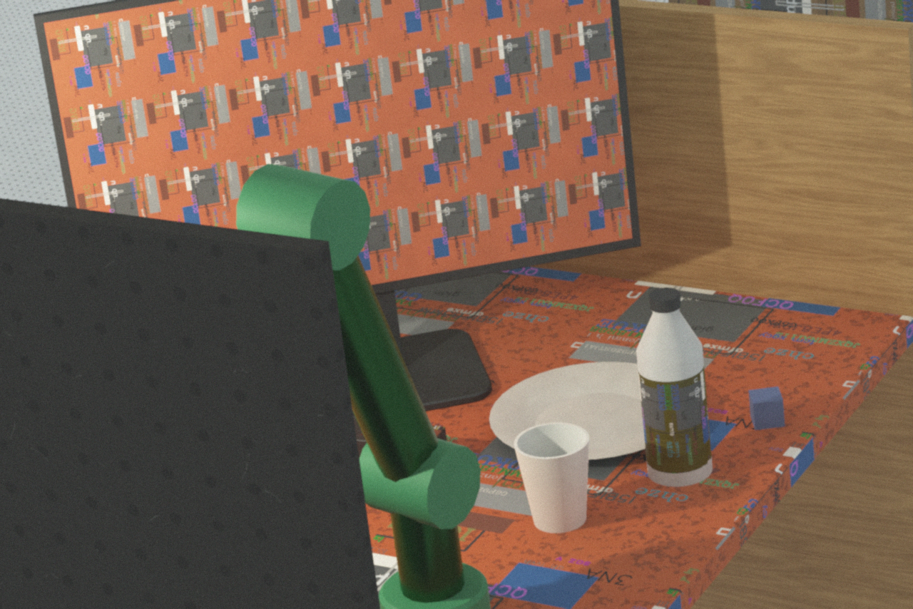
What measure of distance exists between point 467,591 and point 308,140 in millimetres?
575

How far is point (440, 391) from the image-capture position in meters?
3.18

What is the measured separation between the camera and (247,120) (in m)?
3.08

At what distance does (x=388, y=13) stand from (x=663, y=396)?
19.31 inches

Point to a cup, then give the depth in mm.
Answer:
[555, 474], 2865 mm

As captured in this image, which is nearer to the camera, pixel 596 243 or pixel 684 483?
pixel 684 483

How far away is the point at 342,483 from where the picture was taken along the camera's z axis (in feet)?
7.23

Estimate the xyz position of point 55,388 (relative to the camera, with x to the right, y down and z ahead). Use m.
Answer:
(-0.307, 0.064, 2.306)

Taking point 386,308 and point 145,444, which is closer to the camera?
point 145,444

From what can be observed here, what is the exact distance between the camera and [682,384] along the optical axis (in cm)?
291.1

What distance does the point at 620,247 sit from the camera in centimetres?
321.5

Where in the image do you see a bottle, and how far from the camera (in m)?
[673, 396], 2.915 m

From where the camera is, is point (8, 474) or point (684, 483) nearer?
point (8, 474)

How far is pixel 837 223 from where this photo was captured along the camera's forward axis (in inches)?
127.29

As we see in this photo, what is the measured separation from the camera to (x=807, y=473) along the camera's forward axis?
11.136 ft

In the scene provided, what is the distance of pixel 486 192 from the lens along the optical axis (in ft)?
10.37

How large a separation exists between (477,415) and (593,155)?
11.79 inches

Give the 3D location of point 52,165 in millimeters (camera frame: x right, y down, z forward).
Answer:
(-808, -277, 6018)

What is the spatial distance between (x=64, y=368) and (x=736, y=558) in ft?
4.52
